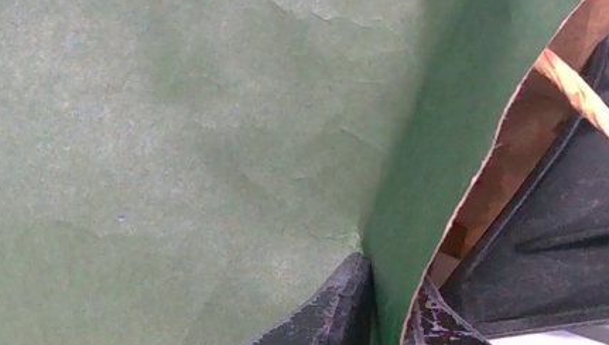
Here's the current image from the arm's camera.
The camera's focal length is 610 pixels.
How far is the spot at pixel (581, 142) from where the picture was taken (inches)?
6.7 inches
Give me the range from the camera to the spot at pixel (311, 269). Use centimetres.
18.5 centimetres
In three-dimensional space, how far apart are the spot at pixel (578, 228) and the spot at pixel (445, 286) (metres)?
0.043 metres
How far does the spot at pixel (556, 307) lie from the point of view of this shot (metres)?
0.166 metres
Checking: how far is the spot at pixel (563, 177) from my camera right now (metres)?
0.171 metres
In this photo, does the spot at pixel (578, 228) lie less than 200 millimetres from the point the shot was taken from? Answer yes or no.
yes
